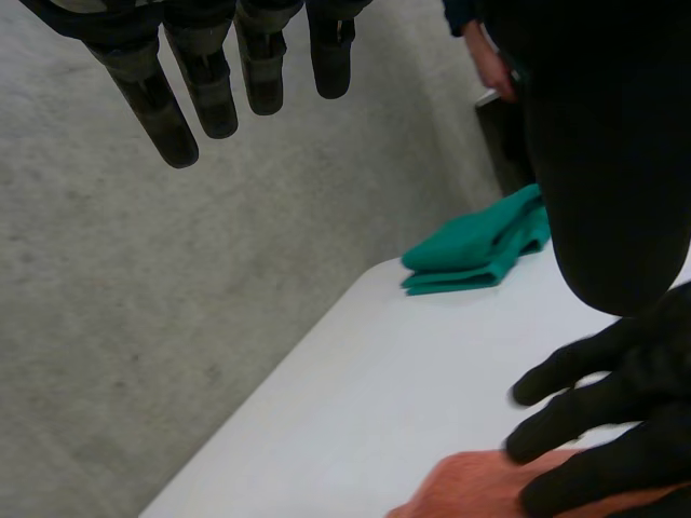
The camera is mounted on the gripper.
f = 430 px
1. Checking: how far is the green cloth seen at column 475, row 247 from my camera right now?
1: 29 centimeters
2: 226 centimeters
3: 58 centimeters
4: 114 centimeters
3
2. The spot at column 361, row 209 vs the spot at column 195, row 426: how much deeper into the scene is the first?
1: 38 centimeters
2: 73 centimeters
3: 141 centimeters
1
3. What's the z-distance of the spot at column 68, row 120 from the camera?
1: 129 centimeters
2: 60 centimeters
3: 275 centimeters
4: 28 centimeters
2
